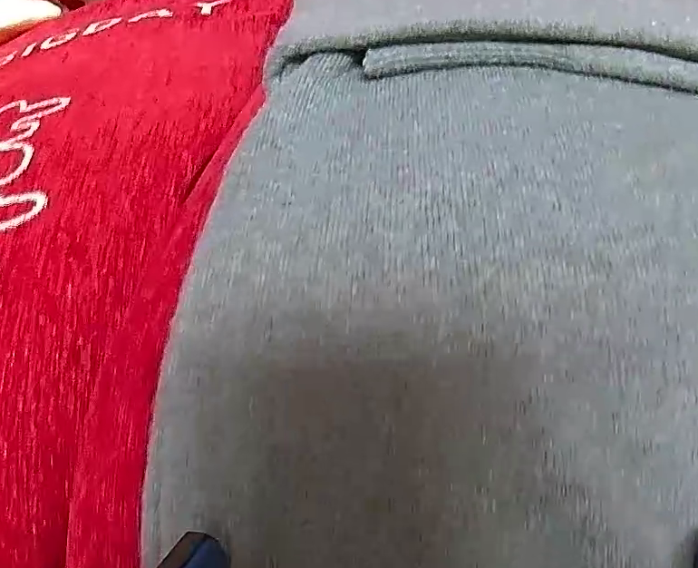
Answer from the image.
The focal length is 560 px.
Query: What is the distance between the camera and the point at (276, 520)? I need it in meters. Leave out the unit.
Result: 0.112
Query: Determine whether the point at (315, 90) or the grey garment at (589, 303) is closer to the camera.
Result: grey garment at (589, 303)
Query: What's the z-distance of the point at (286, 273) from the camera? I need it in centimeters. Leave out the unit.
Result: 14.8
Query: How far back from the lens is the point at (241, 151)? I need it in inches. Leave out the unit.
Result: 7.1
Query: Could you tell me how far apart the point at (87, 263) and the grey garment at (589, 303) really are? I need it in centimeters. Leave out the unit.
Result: 16.6
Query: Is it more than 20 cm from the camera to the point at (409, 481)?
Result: no
